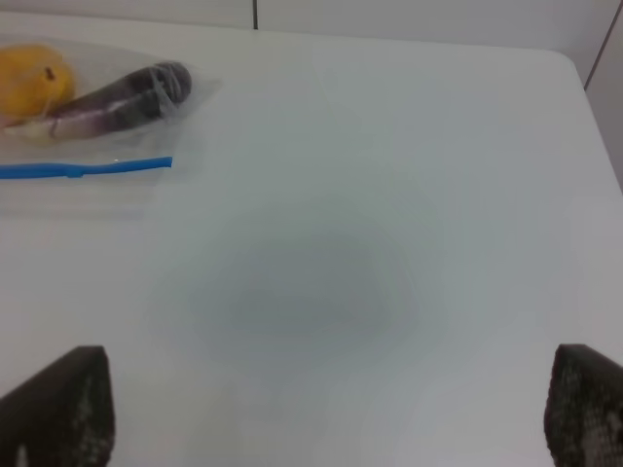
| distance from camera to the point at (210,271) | 462 millimeters |
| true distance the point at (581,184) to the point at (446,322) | 207 millimeters |
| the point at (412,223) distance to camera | 502 millimeters |
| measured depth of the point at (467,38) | 675 millimeters |
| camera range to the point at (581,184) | 540 millimeters |
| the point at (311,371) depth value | 410 millimeters |
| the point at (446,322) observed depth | 439 millimeters |
